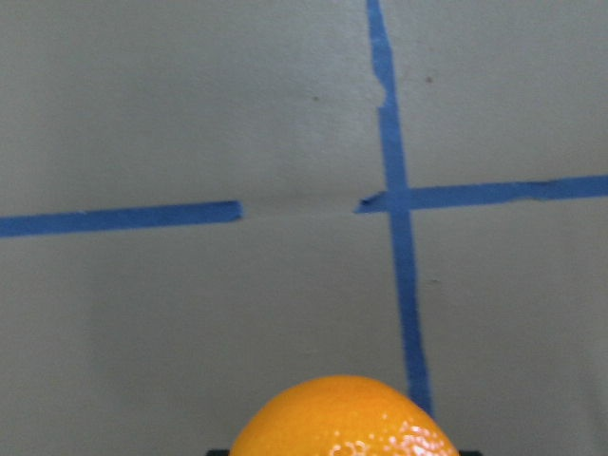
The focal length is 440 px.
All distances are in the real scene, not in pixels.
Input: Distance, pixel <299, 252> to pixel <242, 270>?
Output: Around 1 inch.
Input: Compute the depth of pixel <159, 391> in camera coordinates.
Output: Around 8 inches.
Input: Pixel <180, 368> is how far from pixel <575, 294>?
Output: Around 7 inches.
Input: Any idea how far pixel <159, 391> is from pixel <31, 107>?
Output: Around 6 inches.
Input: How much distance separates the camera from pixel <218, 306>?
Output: Around 8 inches.
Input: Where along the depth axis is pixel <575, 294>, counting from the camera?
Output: Around 8 inches.
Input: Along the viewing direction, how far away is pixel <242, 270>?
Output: Around 8 inches.
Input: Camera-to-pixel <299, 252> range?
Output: Around 8 inches.
